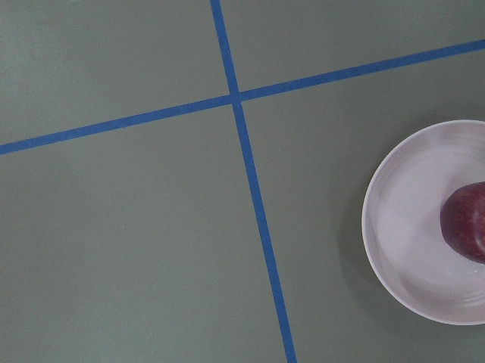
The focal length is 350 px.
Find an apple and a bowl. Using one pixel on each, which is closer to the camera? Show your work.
Apple: at (462, 215), depth ≈ 31.3 cm
Bowl: at (436, 283), depth ≈ 36.0 cm
Comparison: 31.3 < 36.0
Closer to the camera: apple
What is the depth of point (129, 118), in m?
0.377
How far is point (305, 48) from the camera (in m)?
0.371
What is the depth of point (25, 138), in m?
0.380
